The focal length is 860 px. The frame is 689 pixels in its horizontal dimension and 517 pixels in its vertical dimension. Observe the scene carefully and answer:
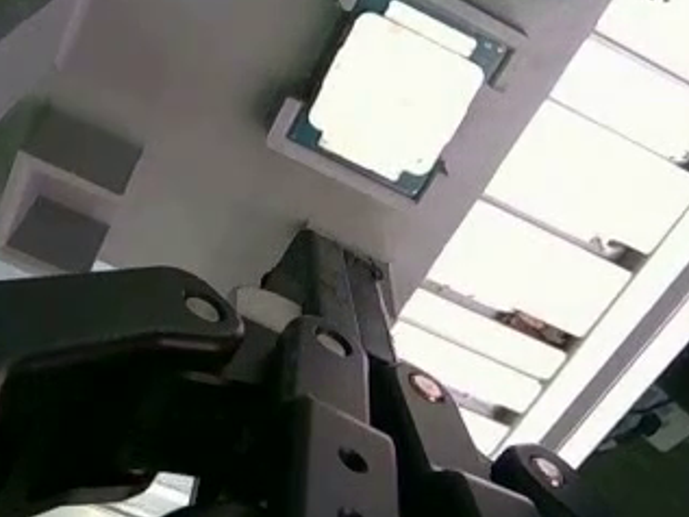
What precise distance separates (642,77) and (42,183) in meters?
0.195

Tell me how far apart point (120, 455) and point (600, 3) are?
0.719 ft

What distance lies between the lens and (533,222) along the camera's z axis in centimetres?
31.2

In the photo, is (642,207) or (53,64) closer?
(53,64)

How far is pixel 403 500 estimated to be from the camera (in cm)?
10.9

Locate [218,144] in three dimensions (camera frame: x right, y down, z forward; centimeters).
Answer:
(-4.2, -3.7, 28.5)

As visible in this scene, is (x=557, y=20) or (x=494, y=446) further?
(x=494, y=446)

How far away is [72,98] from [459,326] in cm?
16.2

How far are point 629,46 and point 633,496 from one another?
133.4 cm

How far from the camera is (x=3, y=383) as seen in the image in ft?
0.265

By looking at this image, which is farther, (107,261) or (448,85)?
(107,261)

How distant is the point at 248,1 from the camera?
26.5 cm

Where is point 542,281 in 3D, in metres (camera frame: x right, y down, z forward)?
(0.071, 0.009, 0.322)

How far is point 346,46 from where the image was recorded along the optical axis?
0.258 meters

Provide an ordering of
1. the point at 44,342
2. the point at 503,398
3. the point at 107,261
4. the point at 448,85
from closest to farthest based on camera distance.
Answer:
the point at 44,342, the point at 448,85, the point at 107,261, the point at 503,398

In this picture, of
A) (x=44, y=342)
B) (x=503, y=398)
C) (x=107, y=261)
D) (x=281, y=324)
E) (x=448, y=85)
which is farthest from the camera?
(x=503, y=398)

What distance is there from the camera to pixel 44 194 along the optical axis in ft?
0.944

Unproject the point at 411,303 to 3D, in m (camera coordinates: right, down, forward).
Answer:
(0.025, 0.017, 0.325)

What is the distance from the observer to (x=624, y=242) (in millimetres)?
316

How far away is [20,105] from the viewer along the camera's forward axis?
0.277 m

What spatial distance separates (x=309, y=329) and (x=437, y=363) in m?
0.219

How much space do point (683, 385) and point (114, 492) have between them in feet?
4.395

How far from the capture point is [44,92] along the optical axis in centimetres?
27.5
